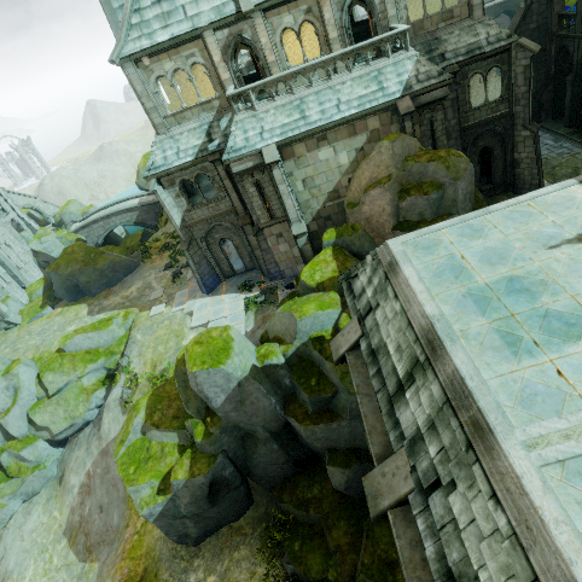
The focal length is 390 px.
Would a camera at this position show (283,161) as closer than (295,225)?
Yes

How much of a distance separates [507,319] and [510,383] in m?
1.24

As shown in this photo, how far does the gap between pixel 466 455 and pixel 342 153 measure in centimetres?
1697

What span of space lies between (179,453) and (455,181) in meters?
16.7

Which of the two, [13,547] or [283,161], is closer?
[283,161]

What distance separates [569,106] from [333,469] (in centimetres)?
3033

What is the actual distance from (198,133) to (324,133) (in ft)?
23.4

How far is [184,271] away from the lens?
3013 cm

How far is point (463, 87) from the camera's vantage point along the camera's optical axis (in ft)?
65.4

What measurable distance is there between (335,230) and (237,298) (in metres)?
8.96

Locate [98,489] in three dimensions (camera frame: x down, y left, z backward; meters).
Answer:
(11.37, 11.09, -23.94)

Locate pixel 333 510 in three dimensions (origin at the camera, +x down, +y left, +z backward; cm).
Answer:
(868, -176, -1616)

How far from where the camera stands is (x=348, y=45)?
62.8ft

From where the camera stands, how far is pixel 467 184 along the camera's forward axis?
17.3 metres

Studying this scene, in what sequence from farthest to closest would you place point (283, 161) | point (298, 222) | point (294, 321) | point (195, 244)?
point (195, 244), point (298, 222), point (283, 161), point (294, 321)

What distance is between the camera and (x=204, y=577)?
17.1 meters

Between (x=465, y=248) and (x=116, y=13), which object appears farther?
(x=116, y=13)

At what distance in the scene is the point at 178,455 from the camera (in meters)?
16.6

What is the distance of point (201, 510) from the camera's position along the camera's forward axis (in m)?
16.2

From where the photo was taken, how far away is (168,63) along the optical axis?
1925 centimetres

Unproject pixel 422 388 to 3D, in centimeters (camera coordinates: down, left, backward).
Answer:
(165, -227, -671)

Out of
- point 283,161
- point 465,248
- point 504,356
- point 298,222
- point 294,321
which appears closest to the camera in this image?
point 504,356

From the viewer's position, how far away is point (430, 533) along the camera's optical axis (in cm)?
584
